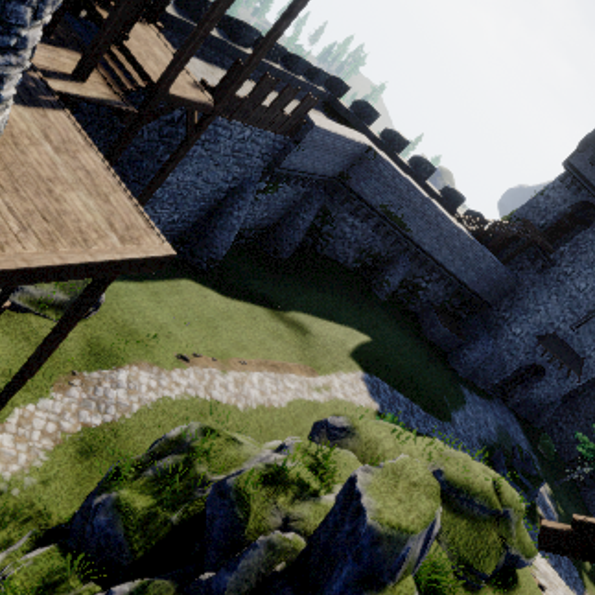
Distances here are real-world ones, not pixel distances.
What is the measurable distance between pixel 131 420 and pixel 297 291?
18.9 m

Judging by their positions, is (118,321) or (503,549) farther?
(118,321)

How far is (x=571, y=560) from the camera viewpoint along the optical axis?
3430cm

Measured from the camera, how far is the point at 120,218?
12063 millimetres

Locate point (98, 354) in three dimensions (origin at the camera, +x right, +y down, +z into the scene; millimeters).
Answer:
(-6317, 1841, 18204)

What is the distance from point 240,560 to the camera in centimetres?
905

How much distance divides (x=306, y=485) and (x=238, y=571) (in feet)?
9.66

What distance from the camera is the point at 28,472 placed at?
43.1 feet

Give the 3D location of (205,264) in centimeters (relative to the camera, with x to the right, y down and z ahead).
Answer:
(-475, -159, 2994)

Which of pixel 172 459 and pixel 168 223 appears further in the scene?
pixel 168 223

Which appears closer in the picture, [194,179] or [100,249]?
[100,249]

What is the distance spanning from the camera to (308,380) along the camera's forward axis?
26.1m

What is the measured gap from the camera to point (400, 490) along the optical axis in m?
9.83

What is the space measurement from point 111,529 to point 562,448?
4806 centimetres

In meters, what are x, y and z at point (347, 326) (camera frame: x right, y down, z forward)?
(2.77, 1.80, 34.04)

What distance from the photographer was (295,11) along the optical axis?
18142 mm

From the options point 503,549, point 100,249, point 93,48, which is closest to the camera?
point 100,249

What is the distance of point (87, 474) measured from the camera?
46.7 ft

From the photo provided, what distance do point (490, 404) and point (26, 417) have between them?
3622cm

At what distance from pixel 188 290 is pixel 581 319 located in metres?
28.9

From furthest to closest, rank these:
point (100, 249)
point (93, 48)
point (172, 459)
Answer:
point (93, 48) > point (172, 459) > point (100, 249)

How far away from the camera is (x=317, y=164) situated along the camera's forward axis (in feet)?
105

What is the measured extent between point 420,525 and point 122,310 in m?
15.0
